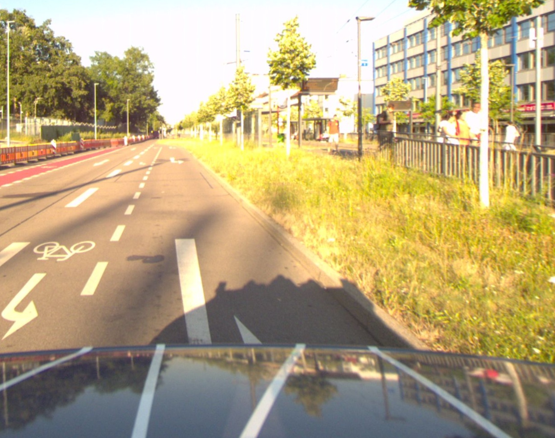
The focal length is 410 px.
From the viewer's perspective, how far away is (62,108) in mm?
68315

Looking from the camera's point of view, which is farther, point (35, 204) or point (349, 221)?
point (35, 204)

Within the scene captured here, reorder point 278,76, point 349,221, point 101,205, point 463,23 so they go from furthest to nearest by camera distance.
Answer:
point 278,76, point 101,205, point 349,221, point 463,23

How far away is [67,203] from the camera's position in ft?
30.6

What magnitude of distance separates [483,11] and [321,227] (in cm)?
367

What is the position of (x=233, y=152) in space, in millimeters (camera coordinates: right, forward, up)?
(-2555, 23532, 3695)

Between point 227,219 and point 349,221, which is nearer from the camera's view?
point 349,221

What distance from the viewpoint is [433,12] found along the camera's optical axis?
19.4 ft

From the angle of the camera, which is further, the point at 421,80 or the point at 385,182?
the point at 421,80

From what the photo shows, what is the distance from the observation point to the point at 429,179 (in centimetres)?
979

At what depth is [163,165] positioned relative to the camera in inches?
775

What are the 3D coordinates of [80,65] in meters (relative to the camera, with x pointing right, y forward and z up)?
(-32.47, 60.57, 25.06)

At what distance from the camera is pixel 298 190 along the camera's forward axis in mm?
10262

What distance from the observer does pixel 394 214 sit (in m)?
7.69

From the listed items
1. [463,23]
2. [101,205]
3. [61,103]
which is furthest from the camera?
[61,103]

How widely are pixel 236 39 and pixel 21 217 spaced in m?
23.9

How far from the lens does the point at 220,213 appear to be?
8.53m

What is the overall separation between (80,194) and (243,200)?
4.76m

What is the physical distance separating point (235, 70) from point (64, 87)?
177 ft

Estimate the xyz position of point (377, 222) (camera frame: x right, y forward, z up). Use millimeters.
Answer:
(1464, 7411, 5)

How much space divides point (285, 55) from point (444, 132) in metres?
6.97

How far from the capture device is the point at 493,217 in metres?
6.95

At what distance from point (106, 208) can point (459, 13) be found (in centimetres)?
733
